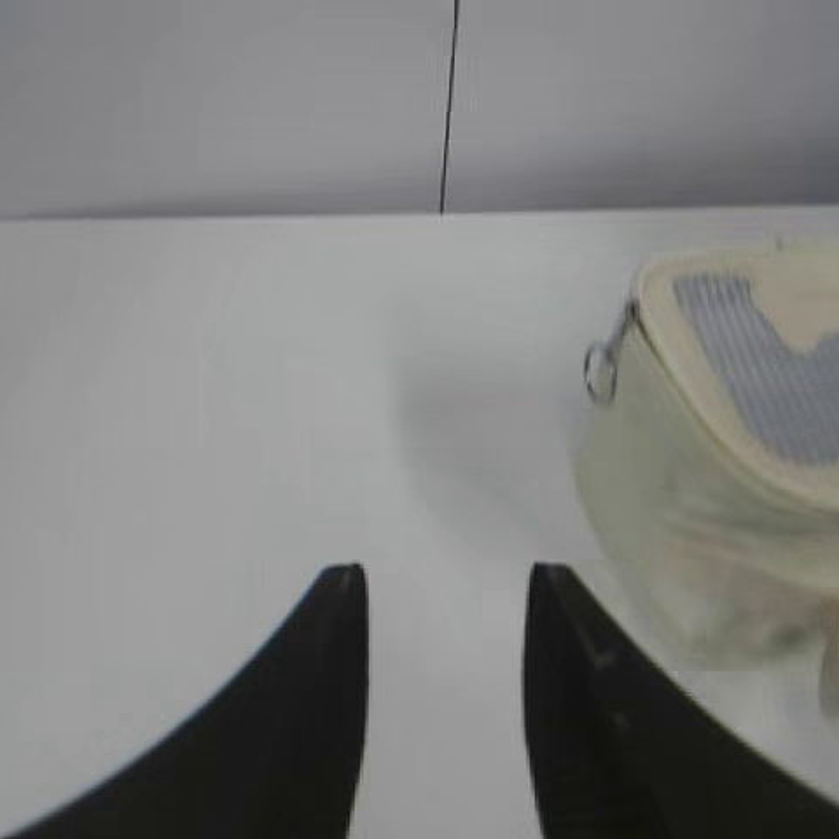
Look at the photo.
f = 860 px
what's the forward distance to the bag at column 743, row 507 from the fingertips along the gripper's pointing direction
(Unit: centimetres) To be level with the bag at column 743, row 507, the gripper must still advance 20.2 centimetres.
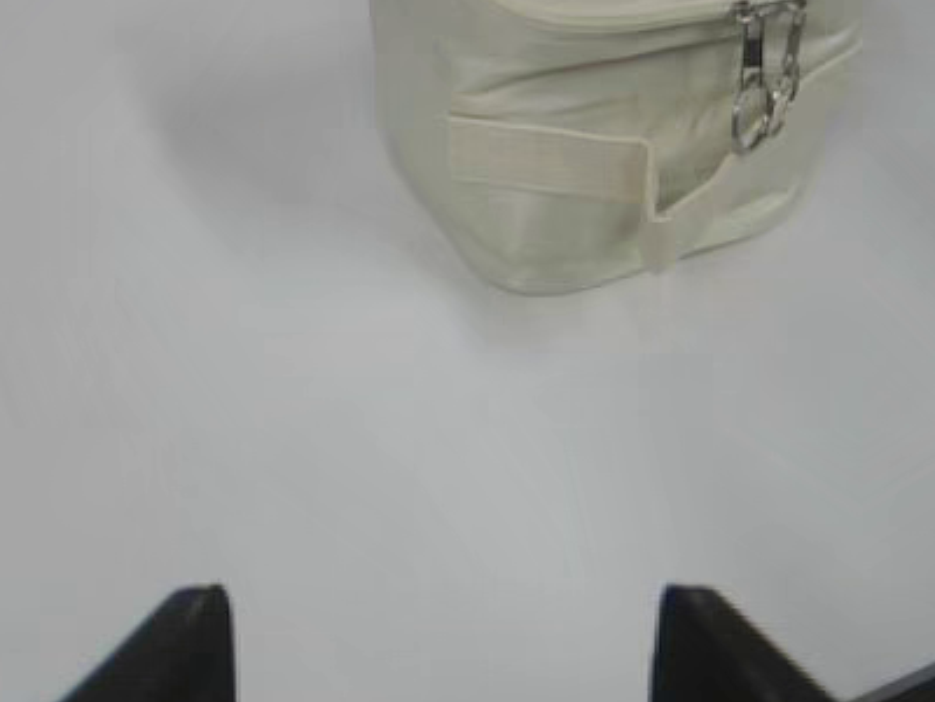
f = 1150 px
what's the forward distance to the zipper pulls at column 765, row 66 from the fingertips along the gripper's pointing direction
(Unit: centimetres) To be level with the zipper pulls at column 765, row 66, the gripper must still advance 31.9 centimetres.
